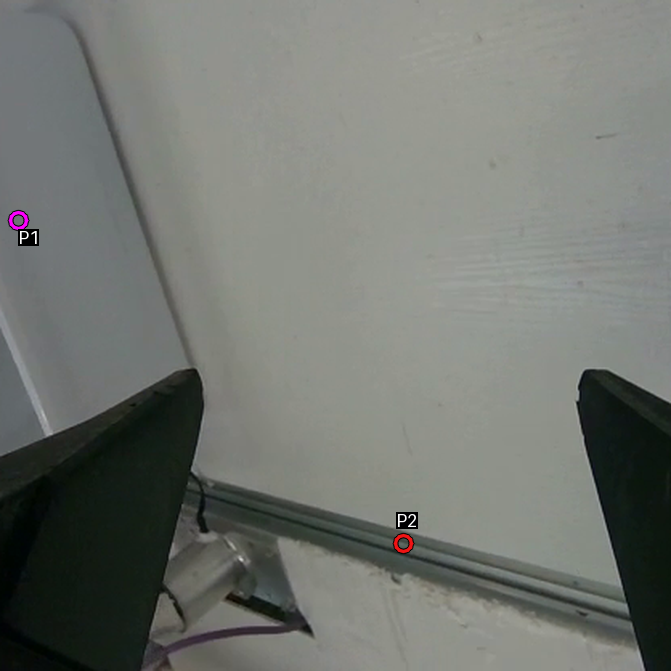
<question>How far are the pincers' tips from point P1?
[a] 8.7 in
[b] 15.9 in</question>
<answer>b</answer>
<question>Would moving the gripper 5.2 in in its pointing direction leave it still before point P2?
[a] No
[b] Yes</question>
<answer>a</answer>
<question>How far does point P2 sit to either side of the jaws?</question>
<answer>0.4 in to the right.</answer>
